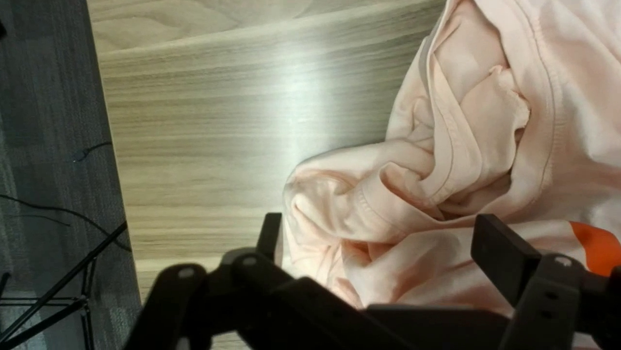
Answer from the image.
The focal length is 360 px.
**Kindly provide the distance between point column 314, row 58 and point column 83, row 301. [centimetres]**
122.5 cm

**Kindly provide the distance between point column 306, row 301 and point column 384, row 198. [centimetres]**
11.6 cm

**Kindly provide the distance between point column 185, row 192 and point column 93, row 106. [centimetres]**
102.8 cm

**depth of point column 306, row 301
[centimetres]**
8.9 cm

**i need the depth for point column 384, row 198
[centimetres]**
19.6 cm

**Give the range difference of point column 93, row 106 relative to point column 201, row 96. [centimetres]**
83.4 cm

